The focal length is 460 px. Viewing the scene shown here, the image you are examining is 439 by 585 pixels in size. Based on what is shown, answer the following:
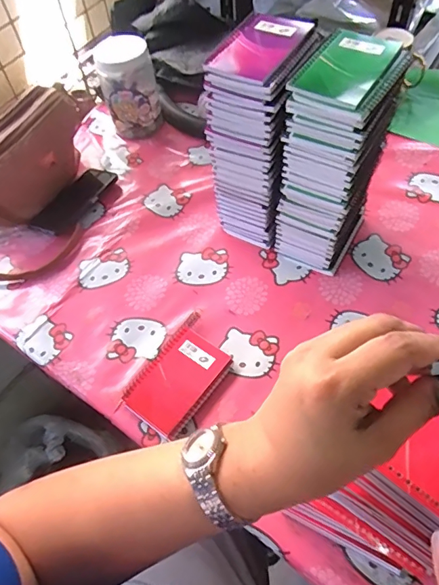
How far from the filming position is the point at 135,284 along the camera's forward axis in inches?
28.28

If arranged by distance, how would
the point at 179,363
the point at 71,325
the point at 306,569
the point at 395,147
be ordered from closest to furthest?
1. the point at 306,569
2. the point at 179,363
3. the point at 71,325
4. the point at 395,147

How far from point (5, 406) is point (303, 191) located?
873 mm

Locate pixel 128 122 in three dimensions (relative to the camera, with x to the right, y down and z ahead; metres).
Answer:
(-0.175, -0.328, 0.888)

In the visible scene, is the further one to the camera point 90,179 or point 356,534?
point 90,179

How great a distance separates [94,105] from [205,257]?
1.555ft

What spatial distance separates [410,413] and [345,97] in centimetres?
37.4

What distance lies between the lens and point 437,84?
903 mm

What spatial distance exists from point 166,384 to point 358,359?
0.420 m

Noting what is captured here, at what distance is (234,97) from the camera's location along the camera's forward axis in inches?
21.89

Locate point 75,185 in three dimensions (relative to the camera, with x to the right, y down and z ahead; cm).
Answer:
(-26.6, -19.7, 85.3)

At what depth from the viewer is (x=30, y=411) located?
114.7 cm

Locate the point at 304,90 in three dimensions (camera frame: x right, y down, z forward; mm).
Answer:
(92, -218, 499)

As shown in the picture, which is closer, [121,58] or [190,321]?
[190,321]

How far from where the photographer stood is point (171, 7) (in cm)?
89.7

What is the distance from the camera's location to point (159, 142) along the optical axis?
36.83 inches

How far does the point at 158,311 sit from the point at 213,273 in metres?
0.105

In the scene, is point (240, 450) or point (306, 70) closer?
point (240, 450)

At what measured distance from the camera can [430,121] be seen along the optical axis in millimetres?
876

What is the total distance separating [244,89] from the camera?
21.30 inches

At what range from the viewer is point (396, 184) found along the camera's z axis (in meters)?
0.782

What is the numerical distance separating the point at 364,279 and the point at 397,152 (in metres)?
0.289

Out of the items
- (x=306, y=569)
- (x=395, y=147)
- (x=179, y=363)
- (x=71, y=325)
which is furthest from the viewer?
(x=395, y=147)
